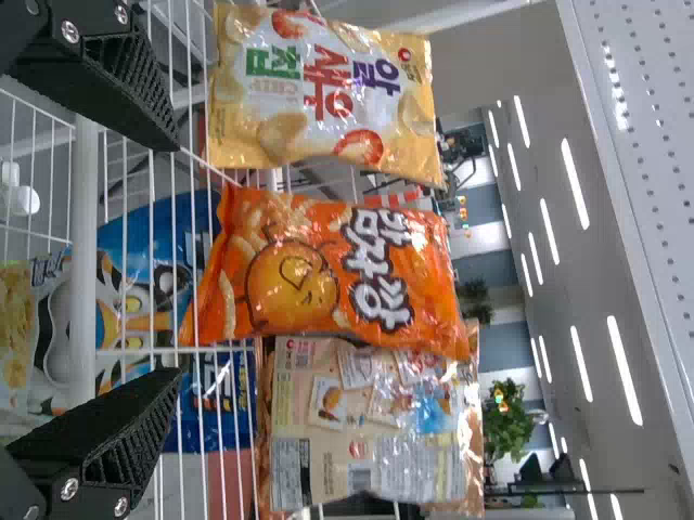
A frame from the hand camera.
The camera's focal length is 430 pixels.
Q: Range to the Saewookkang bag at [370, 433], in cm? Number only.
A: 35.0
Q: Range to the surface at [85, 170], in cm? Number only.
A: 25.0
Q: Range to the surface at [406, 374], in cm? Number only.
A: 36.0
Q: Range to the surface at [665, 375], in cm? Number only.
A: 33.3
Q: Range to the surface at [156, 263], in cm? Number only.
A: 42.6
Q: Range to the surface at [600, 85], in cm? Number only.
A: 40.2
